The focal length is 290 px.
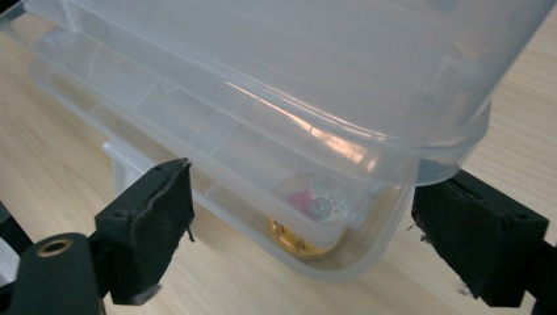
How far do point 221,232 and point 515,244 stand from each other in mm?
229

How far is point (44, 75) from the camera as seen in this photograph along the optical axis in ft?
1.271

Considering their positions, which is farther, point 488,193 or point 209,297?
point 209,297

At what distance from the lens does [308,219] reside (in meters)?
0.255

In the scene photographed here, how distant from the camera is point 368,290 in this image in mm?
226

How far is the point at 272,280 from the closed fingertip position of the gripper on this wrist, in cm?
15.9

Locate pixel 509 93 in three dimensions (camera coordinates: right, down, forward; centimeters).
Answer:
(23.6, -6.5, 28.9)

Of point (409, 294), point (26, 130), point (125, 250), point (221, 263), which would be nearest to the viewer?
point (125, 250)

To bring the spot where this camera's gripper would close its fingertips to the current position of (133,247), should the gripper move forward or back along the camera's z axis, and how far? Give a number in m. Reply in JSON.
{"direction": "back", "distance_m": 0.048}

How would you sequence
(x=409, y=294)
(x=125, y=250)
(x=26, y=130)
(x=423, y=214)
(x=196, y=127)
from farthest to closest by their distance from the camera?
1. (x=26, y=130)
2. (x=196, y=127)
3. (x=409, y=294)
4. (x=423, y=214)
5. (x=125, y=250)

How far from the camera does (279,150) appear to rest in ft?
0.957

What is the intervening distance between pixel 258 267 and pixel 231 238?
3.5 cm

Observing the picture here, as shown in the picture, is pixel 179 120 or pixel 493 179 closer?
pixel 493 179

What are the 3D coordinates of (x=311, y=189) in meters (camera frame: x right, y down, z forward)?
(0.032, 0.031, 0.269)

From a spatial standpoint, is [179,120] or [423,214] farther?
[179,120]

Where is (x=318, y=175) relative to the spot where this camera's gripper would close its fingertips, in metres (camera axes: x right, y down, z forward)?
(0.030, 0.011, 0.162)

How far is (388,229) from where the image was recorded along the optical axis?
0.803 feet

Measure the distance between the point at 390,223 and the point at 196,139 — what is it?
21.1 cm

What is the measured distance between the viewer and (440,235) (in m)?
0.082

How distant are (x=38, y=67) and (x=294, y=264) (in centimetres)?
43.9

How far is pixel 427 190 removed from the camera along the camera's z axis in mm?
86

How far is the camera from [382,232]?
0.244 metres

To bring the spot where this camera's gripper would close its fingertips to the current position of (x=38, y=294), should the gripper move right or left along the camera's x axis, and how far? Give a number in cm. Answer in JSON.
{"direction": "left", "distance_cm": 5.1}

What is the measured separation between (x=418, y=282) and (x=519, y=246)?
0.616 feet

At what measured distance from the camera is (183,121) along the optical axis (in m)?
0.323

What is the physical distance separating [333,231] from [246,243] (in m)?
0.077

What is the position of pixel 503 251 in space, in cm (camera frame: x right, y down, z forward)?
(5.1, 2.1, 6.4)
